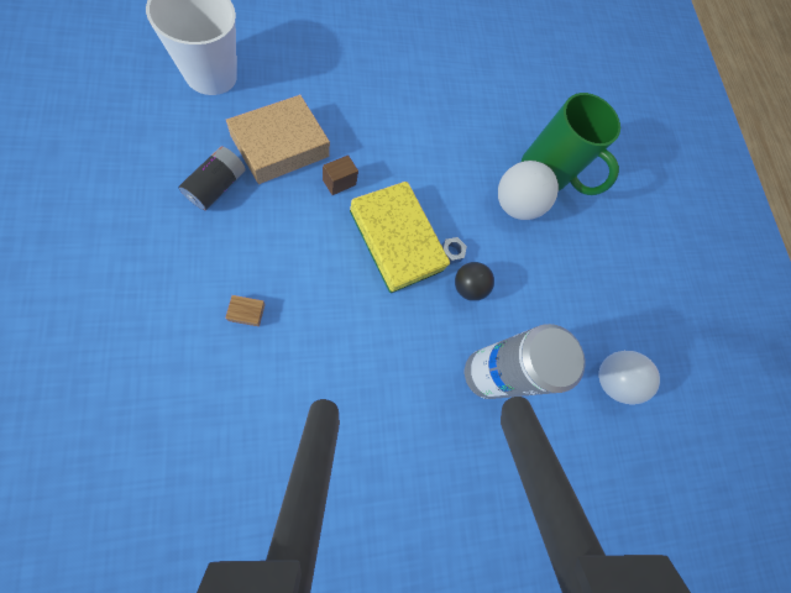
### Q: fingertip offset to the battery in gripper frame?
19.1 cm to the left / 5.7 cm up / 28.9 cm forward

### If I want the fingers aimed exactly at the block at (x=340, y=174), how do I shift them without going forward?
6.6 cm to the left / 5.7 cm up

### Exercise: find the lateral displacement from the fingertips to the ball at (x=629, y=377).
22.9 cm to the right

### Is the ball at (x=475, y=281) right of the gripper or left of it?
right

